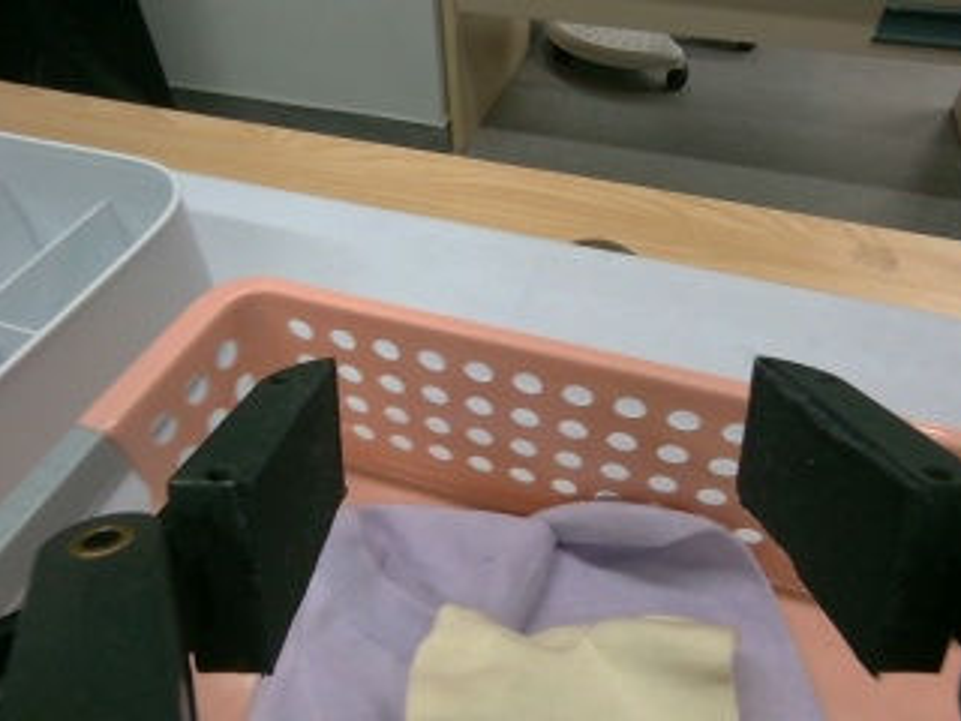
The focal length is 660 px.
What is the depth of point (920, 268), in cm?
35.2
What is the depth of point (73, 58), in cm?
131.2
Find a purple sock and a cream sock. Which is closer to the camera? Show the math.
Purple sock: pixel (575, 566), depth ~ 21.6 cm
Cream sock: pixel (575, 668), depth ~ 16.3 cm
Comparison: 16.3 < 21.6
Closer: cream sock
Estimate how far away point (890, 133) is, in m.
1.54
